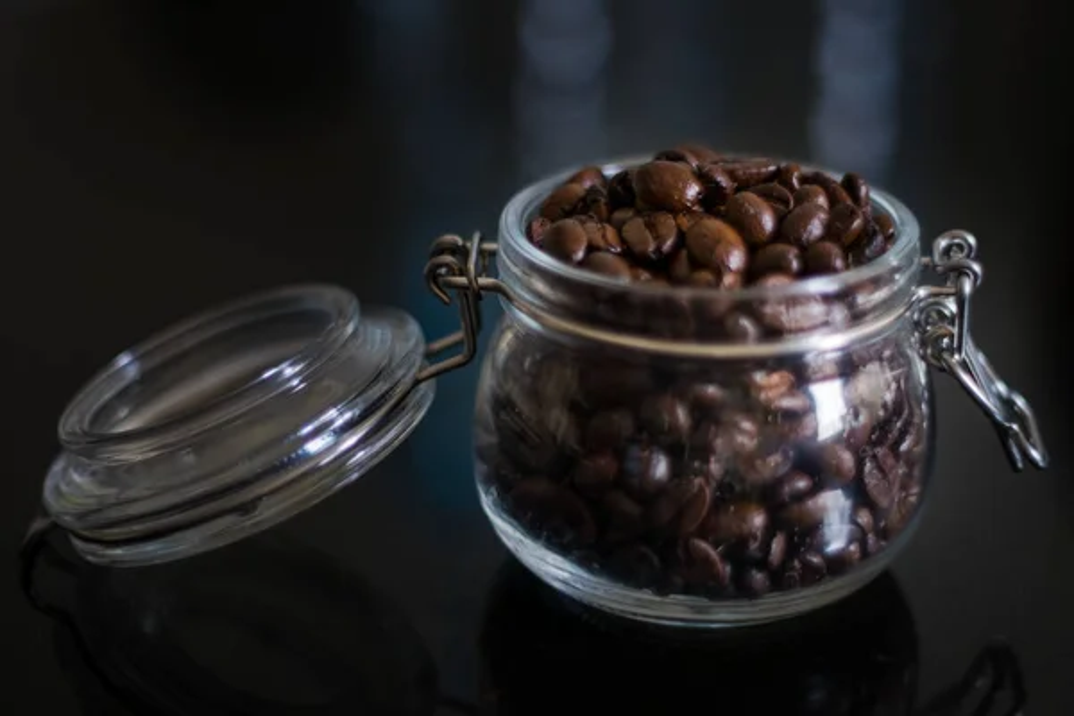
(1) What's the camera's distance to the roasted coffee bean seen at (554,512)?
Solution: approximately 30.6 centimetres
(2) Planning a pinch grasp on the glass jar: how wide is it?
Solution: approximately 7.0 centimetres
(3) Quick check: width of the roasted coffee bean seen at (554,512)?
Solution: approximately 0.8 centimetres
